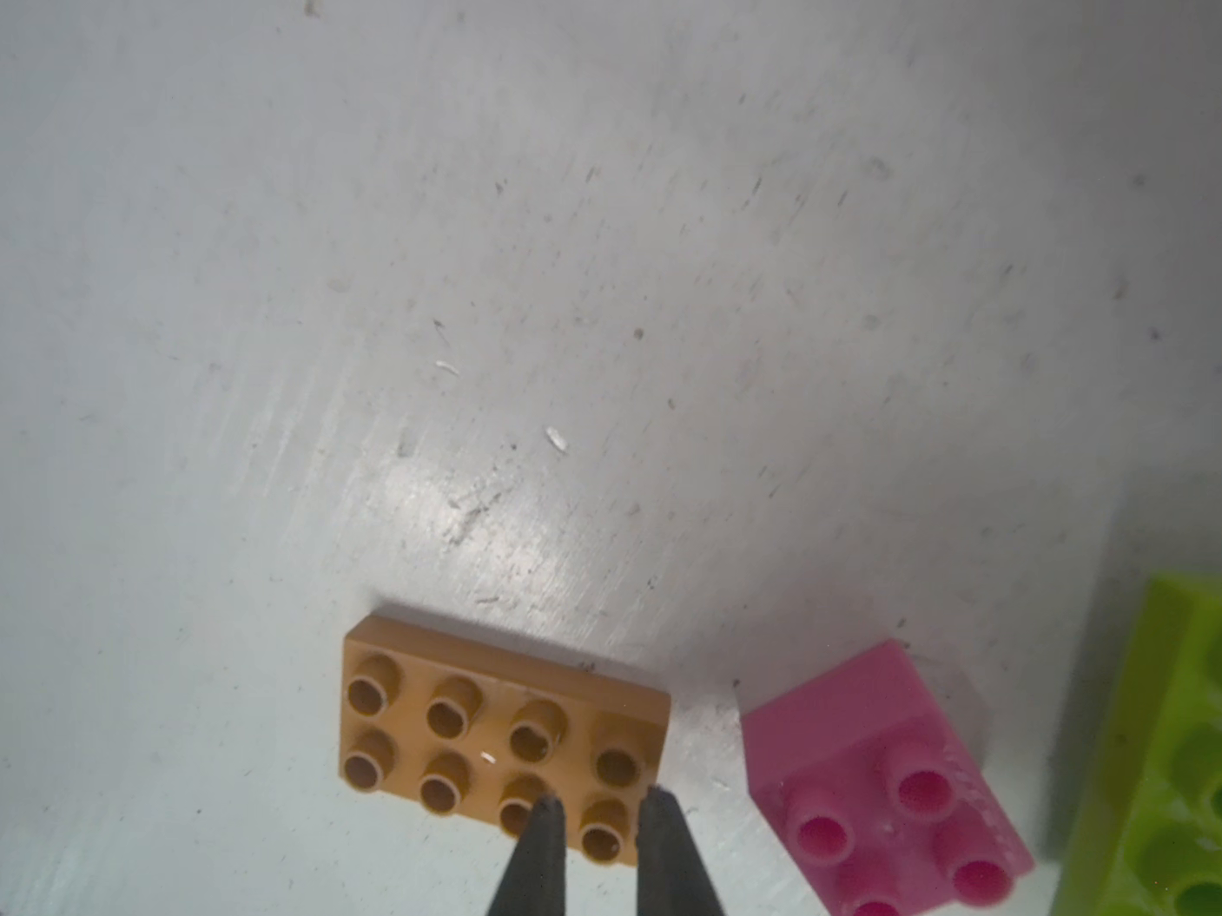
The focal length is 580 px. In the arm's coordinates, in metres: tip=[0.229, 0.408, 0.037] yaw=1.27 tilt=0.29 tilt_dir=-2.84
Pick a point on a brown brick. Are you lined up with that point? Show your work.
Brown brick: pixel (500, 735)
Spot straight below the gripper: (582, 754)
Error right in the picture ≈ -0.015 m
Error up in the picture ≈ 0.001 m
Picture right, in the arm's axes = (cos(yaw), sin(yaw)) = (cos(1.27), sin(1.27)) = (0.296, 0.955)
Picture up, in the arm's axes = (-sin(yaw), cos(yaw)) = (-0.955, 0.296)
Move = error right × picture right + error up × picture up = -0.015 × (0.296, 0.955) + 0.001 × (-0.955, 0.296) = (-0.005, -0.014) m
Target = tip + move = (0.229, 0.408) + (-0.005, -0.014) = (0.224, 0.394) m
Distance to move = √((-0.005)² + (-0.014)²) = 0.015 m
Lined up (within 0.02 m)? 0.015 < 0.02, so yes
